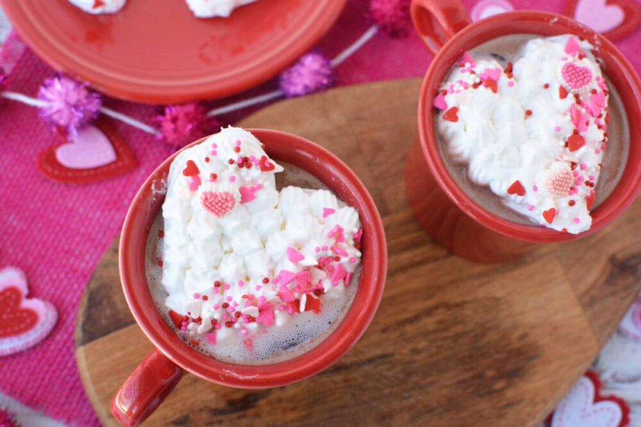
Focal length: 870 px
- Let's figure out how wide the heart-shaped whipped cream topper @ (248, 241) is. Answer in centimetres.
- The heart-shaped whipped cream topper @ (248, 241): about 6.8 centimeters.
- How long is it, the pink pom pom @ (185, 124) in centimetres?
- Maybe 2.5 centimeters.
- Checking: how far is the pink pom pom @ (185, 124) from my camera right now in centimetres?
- Somewhere near 37.4 centimeters.
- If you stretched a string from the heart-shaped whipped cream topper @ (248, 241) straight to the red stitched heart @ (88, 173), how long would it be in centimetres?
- I'd say 12.0 centimeters.
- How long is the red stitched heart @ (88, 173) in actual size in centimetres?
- It measures roughly 4.1 centimeters.
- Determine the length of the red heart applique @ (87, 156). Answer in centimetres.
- It comes to about 4.1 centimeters.
